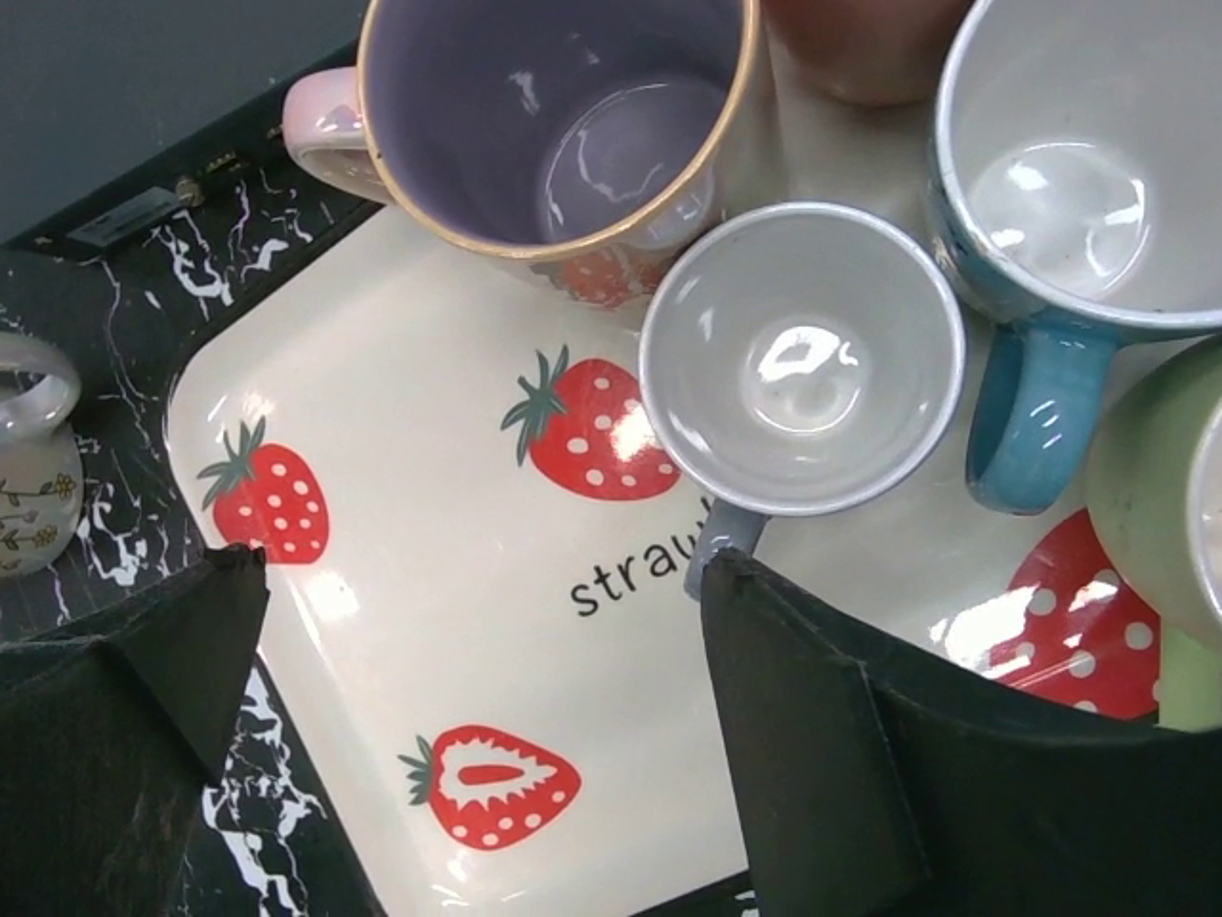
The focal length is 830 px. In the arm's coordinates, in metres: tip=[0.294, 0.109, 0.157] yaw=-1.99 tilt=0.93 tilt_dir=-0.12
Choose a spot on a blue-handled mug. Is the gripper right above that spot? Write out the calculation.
Blue-handled mug: at (1129, 209)
Going straight down, the gripper lands at: (649, 515)
Error right in the image ≈ 0.137 m
Error up in the image ≈ 0.087 m
Image right, in the arm's axes = (cos(yaw), sin(yaw)) = (cos(-1.99), sin(-1.99)) = (-0.407, -0.913)
Image up, in the arm's axes = (-sin(yaw), cos(yaw)) = (0.913, -0.407)
Move = error right × image right + error up × image up = 0.137 × (-0.407, -0.913) + 0.087 × (0.913, -0.407) = (0.024, -0.160) m
Goal = tip + move = (0.294, 0.109) + (0.024, -0.160) = (0.318, -0.051) m
Distance to move = √(0.024² + (-0.160)²) = 0.162 m
Lined up (within 0.02 m)? 0.162 ≥ 0.02, so no
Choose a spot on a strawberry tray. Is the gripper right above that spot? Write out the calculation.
Strawberry tray: at (482, 648)
Going straight down, the gripper lands at: (649, 515)
Error right in the image ≈ -0.062 m
Error up in the image ≈ -0.050 m
Image right, in the arm's axes = (cos(yaw), sin(yaw)) = (cos(-1.99), sin(-1.99)) = (-0.407, -0.913)
Image up, in the arm's axes = (-sin(yaw), cos(yaw)) = (0.913, -0.407)
Move = error right × image right + error up × image up = -0.062 × (-0.407, -0.913) + (-0.050) × (0.913, -0.407) = (-0.020, 0.077) m
Goal = tip + move = (0.294, 0.109) + (-0.020, 0.077) = (0.274, 0.186) m
Distance to move = √((-0.020)² + 0.077²) = 0.080 m
Lined up (within 0.02 m)? 0.080 ≥ 0.02, so no
